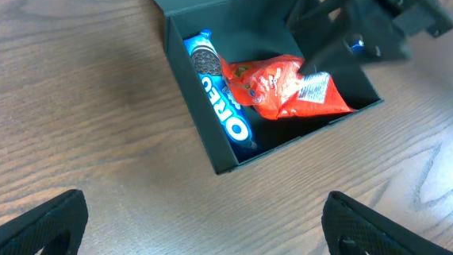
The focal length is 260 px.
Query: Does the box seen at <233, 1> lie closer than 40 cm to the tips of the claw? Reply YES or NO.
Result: YES
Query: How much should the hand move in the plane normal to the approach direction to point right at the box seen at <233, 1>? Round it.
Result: right: 4 cm / up: 5 cm
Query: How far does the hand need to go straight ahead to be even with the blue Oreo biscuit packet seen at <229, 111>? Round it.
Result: 20 cm
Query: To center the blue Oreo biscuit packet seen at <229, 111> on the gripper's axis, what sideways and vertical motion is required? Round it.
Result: right: 3 cm / down: 6 cm
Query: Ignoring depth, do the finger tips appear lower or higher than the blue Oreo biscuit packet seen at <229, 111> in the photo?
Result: lower
